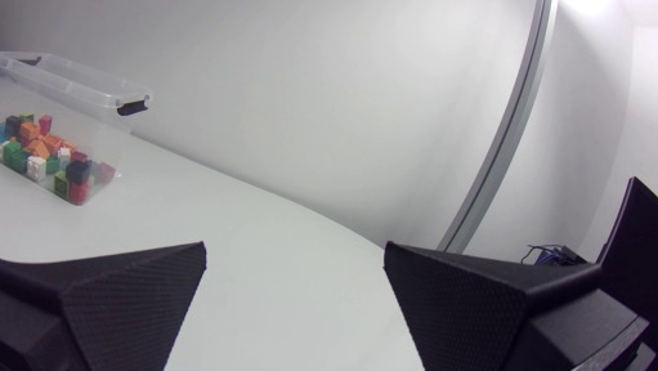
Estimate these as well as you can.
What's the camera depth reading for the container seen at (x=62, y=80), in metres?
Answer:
0.233
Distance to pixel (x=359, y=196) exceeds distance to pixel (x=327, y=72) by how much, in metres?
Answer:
0.128
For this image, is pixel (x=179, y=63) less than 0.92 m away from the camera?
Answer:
Yes
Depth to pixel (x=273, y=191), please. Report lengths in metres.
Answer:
0.817
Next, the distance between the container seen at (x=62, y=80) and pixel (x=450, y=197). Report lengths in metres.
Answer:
1.031
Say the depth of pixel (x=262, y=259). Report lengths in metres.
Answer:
0.465
